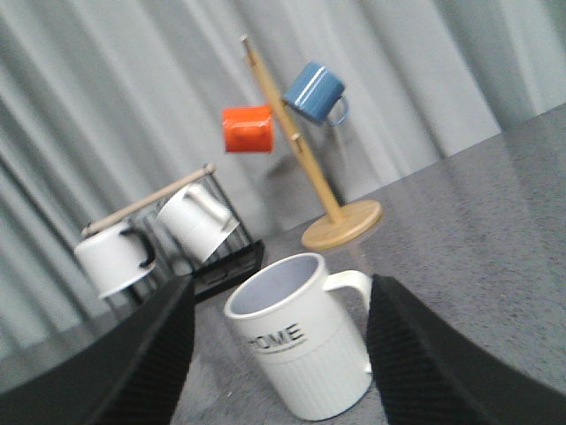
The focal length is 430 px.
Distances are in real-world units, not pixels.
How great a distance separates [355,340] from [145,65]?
60.3cm

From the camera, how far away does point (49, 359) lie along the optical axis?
725 mm

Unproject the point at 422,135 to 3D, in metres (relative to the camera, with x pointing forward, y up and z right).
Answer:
(0.720, 0.109, 0.234)

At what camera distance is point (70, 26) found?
2.436 ft

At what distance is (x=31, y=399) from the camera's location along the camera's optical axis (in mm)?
61

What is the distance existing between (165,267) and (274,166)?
270 mm

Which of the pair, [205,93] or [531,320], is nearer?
[531,320]

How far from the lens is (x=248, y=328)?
0.984 ft

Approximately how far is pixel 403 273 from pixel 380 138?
330 mm

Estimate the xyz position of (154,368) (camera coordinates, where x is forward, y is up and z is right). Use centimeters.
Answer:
(8.3, -3.2, -2.4)

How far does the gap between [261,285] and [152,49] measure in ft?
1.721

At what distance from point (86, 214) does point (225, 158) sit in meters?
0.324

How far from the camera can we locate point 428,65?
2.193ft

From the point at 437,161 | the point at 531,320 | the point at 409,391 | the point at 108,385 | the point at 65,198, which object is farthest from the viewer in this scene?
the point at 65,198

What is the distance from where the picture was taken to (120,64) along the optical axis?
747 millimetres

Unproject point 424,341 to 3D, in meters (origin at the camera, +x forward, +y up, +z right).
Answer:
(0.081, -0.026, 0.027)

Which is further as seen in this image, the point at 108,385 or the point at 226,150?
the point at 226,150

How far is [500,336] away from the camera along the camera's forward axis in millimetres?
301

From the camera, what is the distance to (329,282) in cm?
30.8

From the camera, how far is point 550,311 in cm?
30.0

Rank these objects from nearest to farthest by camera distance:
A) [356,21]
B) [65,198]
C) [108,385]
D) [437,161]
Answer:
[108,385], [356,21], [437,161], [65,198]

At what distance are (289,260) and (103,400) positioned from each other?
301 mm

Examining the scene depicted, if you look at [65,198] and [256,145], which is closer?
[256,145]
